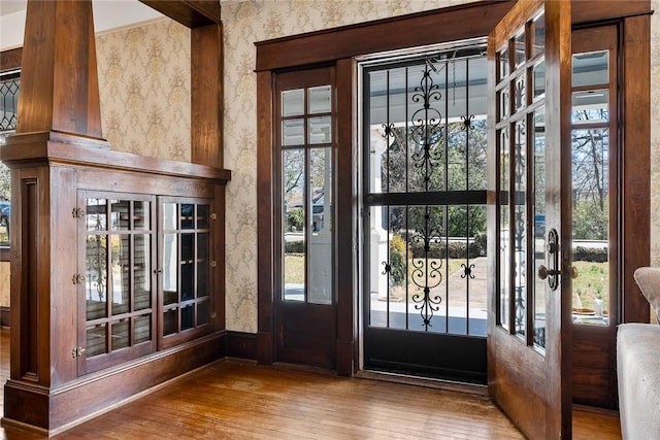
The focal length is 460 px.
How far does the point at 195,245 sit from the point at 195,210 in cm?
26

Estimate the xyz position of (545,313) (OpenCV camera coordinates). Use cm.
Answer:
(97, 42, 207)

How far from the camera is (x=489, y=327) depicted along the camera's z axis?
9.20 feet

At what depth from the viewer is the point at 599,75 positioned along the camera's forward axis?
2.65m

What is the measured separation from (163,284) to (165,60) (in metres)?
2.02

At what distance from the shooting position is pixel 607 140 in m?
2.63

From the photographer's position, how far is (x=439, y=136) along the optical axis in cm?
327

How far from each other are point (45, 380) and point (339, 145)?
88.5 inches

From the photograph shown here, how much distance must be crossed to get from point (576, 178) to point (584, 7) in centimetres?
97

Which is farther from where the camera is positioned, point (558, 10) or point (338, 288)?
point (338, 288)

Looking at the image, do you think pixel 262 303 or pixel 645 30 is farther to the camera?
pixel 262 303

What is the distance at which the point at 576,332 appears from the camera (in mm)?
2699

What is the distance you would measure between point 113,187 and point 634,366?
2651 mm

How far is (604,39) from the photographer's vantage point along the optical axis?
2.61m

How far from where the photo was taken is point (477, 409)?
267cm

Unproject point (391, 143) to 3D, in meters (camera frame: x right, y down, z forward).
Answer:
(0.46, -0.57, 3.41)

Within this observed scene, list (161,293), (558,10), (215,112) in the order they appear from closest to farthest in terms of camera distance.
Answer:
(558,10) → (161,293) → (215,112)

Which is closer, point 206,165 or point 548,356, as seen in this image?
point 548,356

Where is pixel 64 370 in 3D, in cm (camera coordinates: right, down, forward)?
(-140, 80, 243)

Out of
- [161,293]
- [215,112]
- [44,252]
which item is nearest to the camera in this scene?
[44,252]

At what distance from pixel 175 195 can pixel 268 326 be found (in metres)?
1.20

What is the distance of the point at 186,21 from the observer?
3.59 meters

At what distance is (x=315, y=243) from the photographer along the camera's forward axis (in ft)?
11.4
